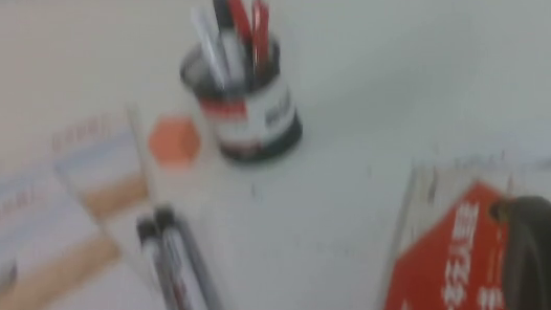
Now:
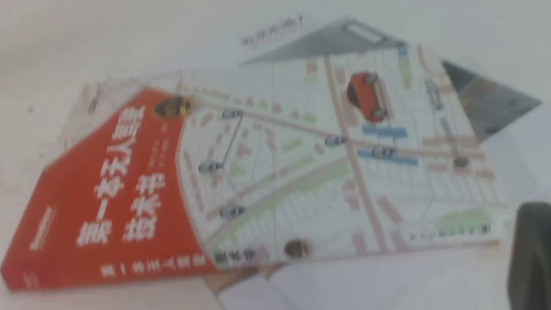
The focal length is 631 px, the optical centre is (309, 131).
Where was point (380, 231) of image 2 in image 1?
out of view
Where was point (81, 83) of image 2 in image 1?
[413, 149]
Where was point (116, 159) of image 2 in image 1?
[458, 263]
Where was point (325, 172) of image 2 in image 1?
out of view
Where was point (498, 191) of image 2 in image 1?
out of view
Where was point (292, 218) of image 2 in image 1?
out of view
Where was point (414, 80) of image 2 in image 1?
out of view
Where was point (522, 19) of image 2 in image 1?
out of view
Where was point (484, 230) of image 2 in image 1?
out of view
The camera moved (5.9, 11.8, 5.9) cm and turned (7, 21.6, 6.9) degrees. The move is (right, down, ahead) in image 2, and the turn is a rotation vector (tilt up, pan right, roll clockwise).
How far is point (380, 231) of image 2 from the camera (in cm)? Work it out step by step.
In image 1: out of view, so can't triangulate
Estimated depth ≈ 29.4 cm
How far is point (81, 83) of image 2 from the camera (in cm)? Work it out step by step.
In image 1: (413, 149)
Lens distortion: small
With the camera's turn undone = (413, 149) rotated by (-7, -21.6, -6.9) degrees = (178, 230)
Parallax in y = 230 − 83 = 147 px
Pixels from centre = 230 − 131 = 99 px
Depth = (focal length × move down − pixels from centre × move ahead) ÷ parallax = (631 × 11.8 − 99 × 5.9) ÷ 147 = (7445.8 − 584.1) ÷ 147 = 6861.7 ÷ 147 = 46.7 cm
